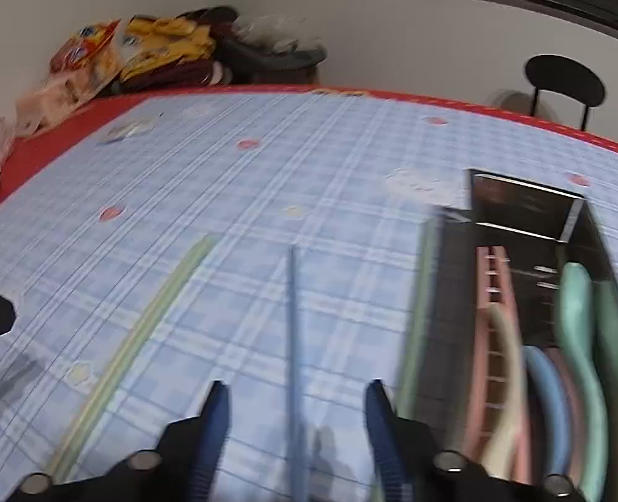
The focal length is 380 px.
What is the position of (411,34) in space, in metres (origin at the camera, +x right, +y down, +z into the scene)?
(0.326, -0.695, 1.040)

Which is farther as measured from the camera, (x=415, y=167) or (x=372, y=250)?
(x=415, y=167)

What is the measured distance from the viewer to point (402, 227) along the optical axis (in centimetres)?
27.1

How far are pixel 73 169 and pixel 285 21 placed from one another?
2.627 feet

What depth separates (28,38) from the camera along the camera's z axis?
59.9 centimetres

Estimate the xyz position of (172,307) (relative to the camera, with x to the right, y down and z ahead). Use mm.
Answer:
(-85, 34, 224)

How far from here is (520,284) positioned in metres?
0.219

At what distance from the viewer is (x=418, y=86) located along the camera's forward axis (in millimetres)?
1145

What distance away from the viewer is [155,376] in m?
0.186

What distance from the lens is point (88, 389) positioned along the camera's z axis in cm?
17.9

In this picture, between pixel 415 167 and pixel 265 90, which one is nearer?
pixel 415 167

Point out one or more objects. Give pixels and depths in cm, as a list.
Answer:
- steel tray [570, 201]: 22.8 cm
- green chopstick [420, 313]: 20.9 cm
- single blue chopstick [297, 362]: 18.9 cm

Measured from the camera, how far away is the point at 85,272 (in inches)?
10.19

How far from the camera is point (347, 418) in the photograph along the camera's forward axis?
0.164 meters

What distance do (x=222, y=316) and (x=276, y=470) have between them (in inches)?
3.88

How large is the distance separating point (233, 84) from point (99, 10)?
0.464 metres

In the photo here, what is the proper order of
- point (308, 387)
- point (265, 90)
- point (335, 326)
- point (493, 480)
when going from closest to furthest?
point (493, 480) < point (308, 387) < point (335, 326) < point (265, 90)

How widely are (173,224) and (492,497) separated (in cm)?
28.7
